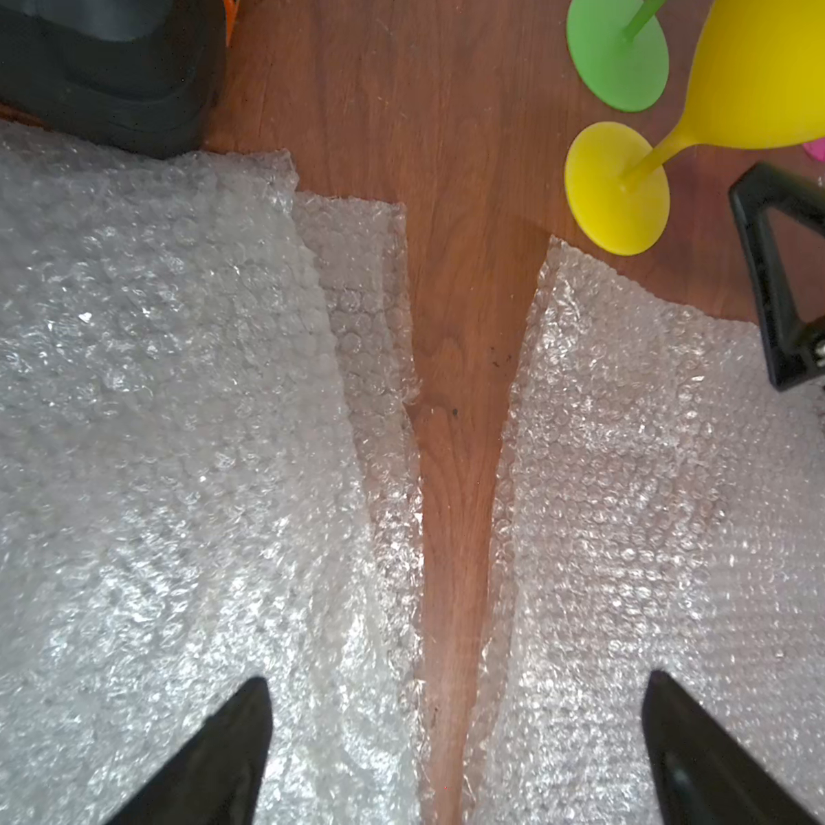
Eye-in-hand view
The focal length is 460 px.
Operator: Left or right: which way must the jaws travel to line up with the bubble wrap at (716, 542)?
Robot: Right.
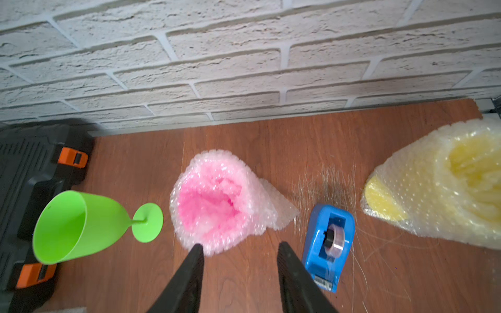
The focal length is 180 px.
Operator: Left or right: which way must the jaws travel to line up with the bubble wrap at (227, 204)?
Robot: Left.
